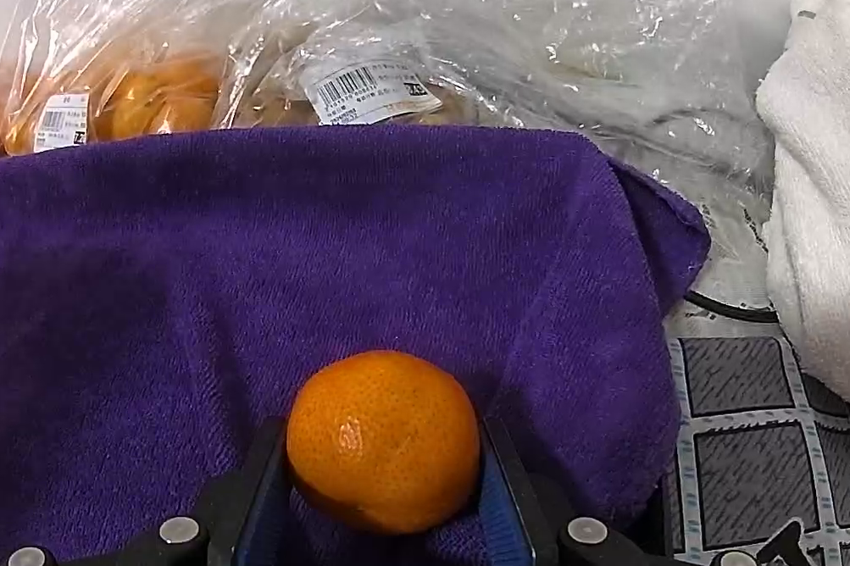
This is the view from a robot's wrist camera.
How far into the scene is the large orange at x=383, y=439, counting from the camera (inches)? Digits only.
3.9

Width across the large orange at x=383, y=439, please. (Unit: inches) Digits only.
1.6

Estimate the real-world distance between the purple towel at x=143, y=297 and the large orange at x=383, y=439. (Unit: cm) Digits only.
11.8

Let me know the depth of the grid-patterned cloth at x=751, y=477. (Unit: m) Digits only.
0.112

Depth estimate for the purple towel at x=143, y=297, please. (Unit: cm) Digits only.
17.4

